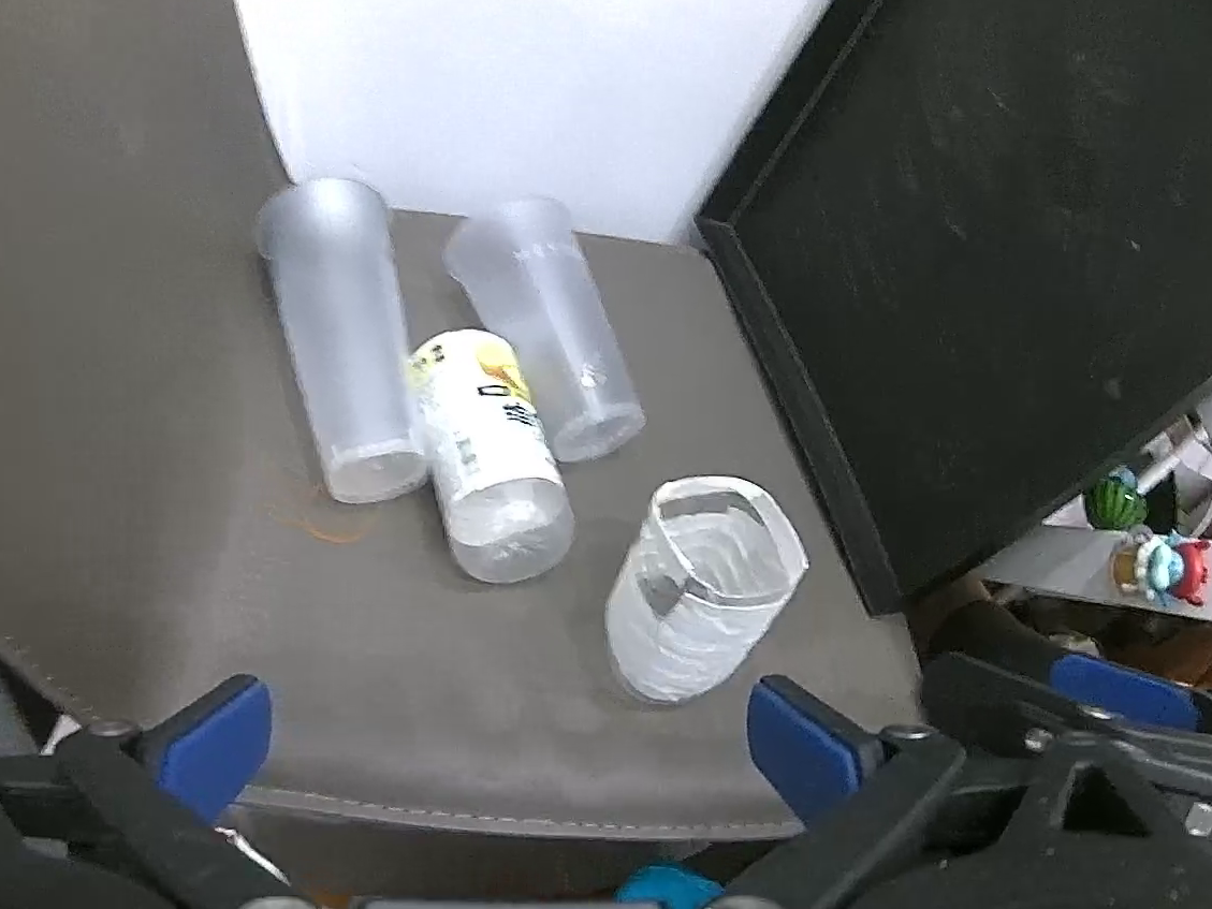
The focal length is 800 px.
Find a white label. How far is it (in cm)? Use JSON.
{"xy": [475, 401], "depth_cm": 40.0}
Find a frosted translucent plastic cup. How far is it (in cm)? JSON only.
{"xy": [325, 242], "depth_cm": 43.1}
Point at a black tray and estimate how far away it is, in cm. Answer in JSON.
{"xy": [1053, 163], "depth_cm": 33.9}
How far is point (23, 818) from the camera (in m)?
0.079
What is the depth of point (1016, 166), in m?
0.364
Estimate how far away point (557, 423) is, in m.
0.439
